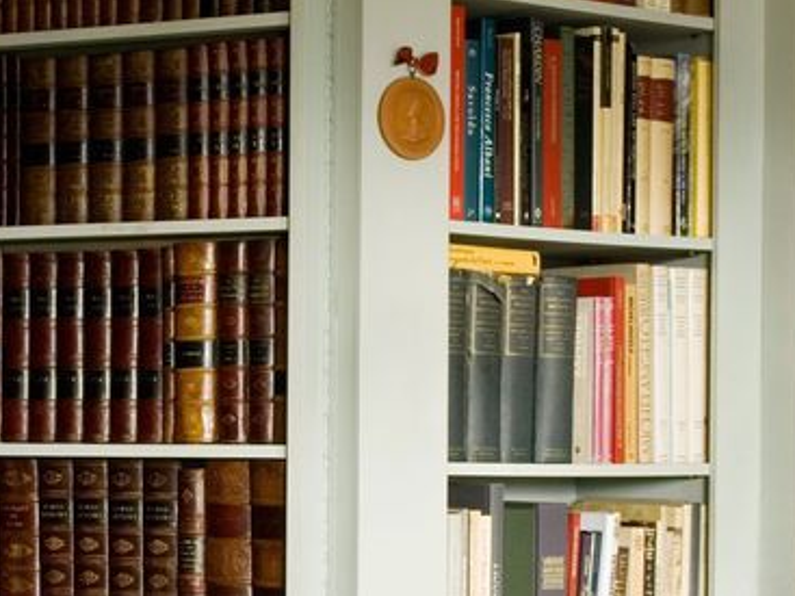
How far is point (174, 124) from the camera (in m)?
3.451
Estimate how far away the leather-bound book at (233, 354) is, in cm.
342.4
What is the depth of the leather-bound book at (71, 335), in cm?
348.8
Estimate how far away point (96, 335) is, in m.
3.479
